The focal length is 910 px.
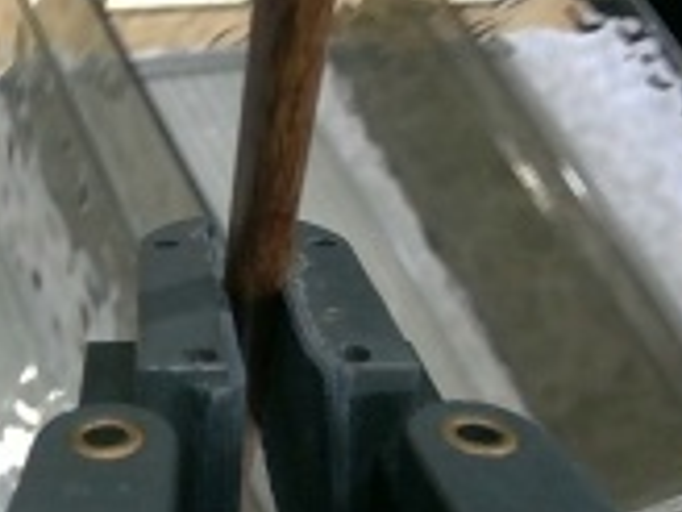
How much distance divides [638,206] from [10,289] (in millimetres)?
359

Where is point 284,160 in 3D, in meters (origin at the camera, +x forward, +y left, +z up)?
(0.085, 0.005, 0.009)

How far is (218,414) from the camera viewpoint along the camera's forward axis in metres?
0.078

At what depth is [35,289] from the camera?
285 mm

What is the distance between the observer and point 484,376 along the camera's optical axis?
0.398m

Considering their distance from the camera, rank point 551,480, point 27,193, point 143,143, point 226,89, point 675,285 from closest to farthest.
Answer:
1. point 551,480
2. point 143,143
3. point 27,193
4. point 226,89
5. point 675,285

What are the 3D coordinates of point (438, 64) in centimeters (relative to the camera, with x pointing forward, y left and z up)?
(39.7, -3.9, 8.1)

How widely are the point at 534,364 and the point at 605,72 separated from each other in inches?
8.27

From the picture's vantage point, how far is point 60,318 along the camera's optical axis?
0.278 m

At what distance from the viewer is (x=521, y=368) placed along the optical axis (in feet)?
1.291

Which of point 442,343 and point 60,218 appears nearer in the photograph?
point 60,218

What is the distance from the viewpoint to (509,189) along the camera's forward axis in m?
0.383

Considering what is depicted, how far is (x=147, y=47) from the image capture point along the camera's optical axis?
0.385m

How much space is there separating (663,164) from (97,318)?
35.3 centimetres

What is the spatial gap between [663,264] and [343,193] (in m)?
0.201

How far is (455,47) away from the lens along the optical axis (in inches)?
15.46

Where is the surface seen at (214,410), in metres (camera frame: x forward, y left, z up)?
(0.078, 0.011, -0.013)

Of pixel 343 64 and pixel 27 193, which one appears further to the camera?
pixel 343 64

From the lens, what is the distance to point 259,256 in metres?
0.091

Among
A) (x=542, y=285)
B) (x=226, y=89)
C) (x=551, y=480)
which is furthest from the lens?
(x=226, y=89)

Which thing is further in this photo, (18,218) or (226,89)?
(226,89)

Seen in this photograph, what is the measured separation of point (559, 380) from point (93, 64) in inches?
8.83

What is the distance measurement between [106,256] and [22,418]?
0.063 metres
